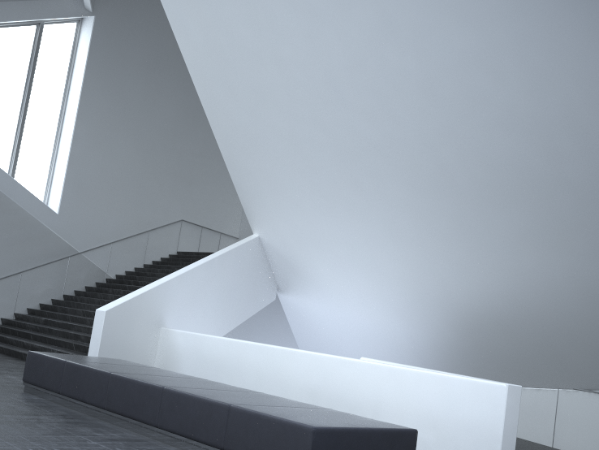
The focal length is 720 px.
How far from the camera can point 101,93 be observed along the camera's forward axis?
21598mm

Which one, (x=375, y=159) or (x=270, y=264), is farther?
(x=270, y=264)

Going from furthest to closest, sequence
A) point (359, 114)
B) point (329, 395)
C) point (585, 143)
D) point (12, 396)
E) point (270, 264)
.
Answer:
point (270, 264), point (359, 114), point (329, 395), point (12, 396), point (585, 143)

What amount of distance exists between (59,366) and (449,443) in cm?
520

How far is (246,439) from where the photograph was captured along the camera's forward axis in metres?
6.59

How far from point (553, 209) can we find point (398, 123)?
2754 mm

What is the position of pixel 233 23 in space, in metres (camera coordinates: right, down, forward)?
(-1.16, -3.56, 12.93)

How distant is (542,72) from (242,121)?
7.72 m

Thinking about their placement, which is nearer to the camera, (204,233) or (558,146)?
(558,146)

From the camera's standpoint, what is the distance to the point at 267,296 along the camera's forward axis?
19.4m

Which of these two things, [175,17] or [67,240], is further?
[67,240]

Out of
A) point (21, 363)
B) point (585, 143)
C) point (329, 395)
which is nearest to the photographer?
point (585, 143)

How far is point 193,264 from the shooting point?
1602 centimetres

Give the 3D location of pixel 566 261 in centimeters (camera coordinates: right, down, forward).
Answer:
(390, 53, 1041)

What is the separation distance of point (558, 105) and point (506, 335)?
5444 mm

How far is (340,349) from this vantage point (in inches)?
773

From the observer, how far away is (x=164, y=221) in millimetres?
24147

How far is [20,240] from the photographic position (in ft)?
63.6

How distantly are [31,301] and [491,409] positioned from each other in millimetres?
14490

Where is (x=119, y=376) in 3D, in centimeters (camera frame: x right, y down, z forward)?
(-209, 176, 835)

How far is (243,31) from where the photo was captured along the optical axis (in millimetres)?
12843

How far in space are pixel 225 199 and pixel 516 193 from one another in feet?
58.0

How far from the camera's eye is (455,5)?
891 centimetres
